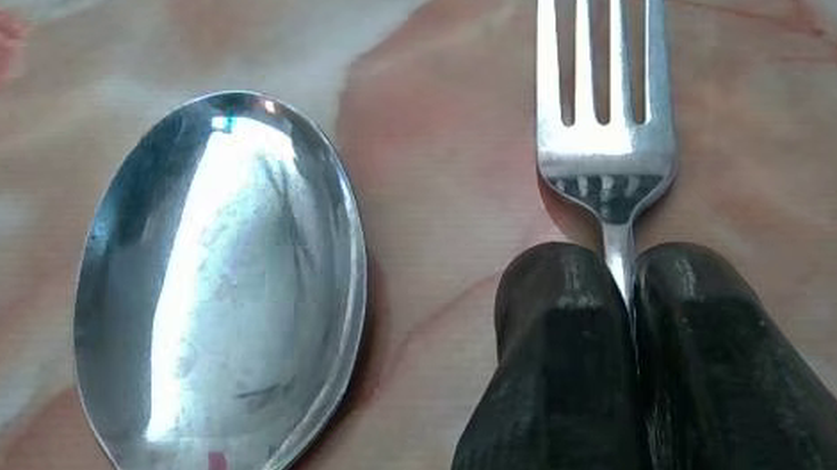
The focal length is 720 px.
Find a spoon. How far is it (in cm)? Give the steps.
Pixel: (221, 310)
Edges: (81, 396), (342, 396)
Apparent size = 342 - 81 = 261 px
Physical size ~ 3.6 cm
Distance from the camera = focal length * physical size / apparent size = 720 * 3.6 / 261 = 9.9 cm
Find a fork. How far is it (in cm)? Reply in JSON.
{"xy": [608, 152], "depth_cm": 12.6}
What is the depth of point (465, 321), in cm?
10.7
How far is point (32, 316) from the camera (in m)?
0.109
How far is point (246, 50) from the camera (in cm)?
14.1
